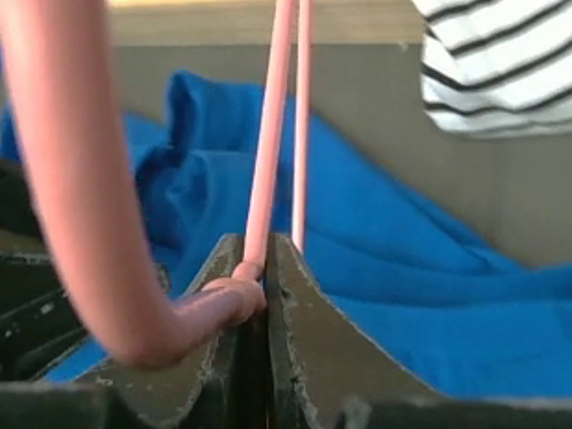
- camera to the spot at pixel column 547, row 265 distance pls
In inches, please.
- roughly 13.2 in
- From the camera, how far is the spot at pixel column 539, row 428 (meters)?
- roughly 0.035 m
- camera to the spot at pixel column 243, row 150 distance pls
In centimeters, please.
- roughly 41.9 cm
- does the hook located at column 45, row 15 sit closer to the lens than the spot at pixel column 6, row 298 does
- yes
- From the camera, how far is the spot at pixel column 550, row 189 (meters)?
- roughly 0.347 m
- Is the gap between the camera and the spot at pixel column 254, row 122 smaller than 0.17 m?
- no
